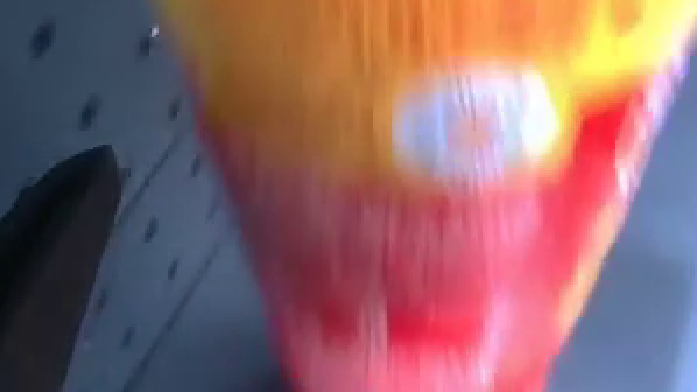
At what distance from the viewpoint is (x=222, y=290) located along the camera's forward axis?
251 millimetres

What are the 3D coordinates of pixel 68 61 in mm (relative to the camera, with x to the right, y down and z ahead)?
(-65, -31, 181)

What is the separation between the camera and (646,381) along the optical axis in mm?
224

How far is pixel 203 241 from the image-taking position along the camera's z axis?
0.25m

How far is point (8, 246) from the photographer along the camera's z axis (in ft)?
0.32

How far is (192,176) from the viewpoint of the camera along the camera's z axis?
0.24 metres

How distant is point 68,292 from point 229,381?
0.440ft

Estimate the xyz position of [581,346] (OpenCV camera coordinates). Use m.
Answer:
(0.071, 0.046, 0.233)

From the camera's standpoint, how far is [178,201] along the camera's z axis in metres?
0.24

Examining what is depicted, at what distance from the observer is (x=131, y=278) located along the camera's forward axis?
0.739ft

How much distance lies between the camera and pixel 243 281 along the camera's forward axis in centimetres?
25.3

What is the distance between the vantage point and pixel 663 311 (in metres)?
0.24

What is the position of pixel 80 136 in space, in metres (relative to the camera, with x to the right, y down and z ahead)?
(-0.066, -0.015, 0.191)
